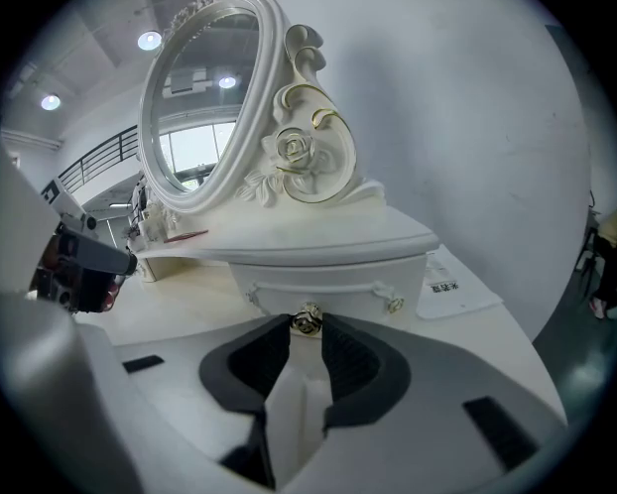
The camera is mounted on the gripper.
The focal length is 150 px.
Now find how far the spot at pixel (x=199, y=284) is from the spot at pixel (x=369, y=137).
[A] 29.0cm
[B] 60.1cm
B
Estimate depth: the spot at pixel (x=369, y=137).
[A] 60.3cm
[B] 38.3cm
B
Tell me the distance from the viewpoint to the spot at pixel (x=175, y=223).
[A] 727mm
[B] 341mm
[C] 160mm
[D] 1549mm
B
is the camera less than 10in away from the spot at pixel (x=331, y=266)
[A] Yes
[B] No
A
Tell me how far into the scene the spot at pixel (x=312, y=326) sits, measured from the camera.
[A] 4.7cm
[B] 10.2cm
B
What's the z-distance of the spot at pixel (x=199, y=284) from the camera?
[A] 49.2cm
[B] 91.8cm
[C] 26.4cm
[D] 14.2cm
C
